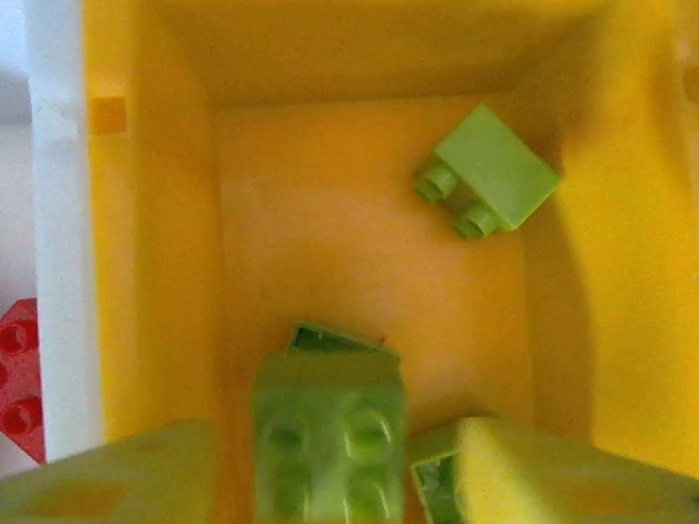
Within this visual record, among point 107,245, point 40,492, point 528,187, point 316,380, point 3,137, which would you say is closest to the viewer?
point 40,492

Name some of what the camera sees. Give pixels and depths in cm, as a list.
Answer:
- blurred lime green brick [328, 441]: 11.5 cm

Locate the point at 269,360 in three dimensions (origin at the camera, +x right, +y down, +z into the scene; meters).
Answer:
(-0.021, 0.025, 0.135)

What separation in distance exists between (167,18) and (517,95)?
0.106 m

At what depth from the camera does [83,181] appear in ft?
0.306

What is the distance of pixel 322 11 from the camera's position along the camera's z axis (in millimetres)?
108

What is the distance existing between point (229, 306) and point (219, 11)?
9.1cm

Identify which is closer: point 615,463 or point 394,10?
point 615,463

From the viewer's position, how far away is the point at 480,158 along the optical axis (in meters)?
0.143

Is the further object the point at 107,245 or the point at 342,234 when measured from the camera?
the point at 342,234

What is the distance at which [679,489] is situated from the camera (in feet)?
0.217

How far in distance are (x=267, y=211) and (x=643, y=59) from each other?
0.357 feet

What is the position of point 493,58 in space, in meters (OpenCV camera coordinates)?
(0.039, -0.055, 0.141)

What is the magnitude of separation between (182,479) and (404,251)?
0.111 metres

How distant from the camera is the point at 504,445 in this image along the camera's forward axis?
0.257 ft

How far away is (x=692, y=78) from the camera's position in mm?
102

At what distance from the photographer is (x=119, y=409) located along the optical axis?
92mm

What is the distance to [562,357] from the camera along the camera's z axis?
0.154m
